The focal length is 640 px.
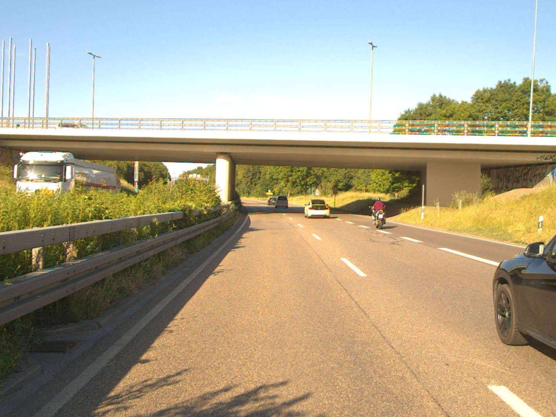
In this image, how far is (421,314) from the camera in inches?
336

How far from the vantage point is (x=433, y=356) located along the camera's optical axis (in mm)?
6205

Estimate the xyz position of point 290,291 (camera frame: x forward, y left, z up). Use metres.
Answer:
(10.60, -0.20, -1.31)

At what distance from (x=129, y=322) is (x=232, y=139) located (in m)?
48.0

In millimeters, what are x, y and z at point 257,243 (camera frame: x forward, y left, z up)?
(22436, 733, -1150)

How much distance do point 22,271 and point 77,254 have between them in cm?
141

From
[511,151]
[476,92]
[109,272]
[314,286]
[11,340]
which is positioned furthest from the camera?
[476,92]

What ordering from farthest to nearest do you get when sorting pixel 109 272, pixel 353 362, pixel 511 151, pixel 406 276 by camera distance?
pixel 511 151 → pixel 406 276 → pixel 109 272 → pixel 353 362

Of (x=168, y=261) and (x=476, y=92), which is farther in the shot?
(x=476, y=92)

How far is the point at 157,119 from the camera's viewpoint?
5682 centimetres

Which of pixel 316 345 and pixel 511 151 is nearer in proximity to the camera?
pixel 316 345

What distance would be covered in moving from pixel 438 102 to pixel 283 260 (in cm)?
6749

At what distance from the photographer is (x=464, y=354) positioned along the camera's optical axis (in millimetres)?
6261

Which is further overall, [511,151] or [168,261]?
[511,151]

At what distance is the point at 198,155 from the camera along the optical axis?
68.4 metres

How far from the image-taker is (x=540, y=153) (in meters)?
47.2

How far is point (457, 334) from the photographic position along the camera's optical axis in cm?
728

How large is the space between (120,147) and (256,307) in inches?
2154

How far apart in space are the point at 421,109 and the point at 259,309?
7368 centimetres

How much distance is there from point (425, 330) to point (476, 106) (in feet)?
242

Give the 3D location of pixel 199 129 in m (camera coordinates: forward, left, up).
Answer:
(55.20, 6.75, 6.50)

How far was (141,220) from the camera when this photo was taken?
39.4 ft

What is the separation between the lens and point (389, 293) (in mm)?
10482
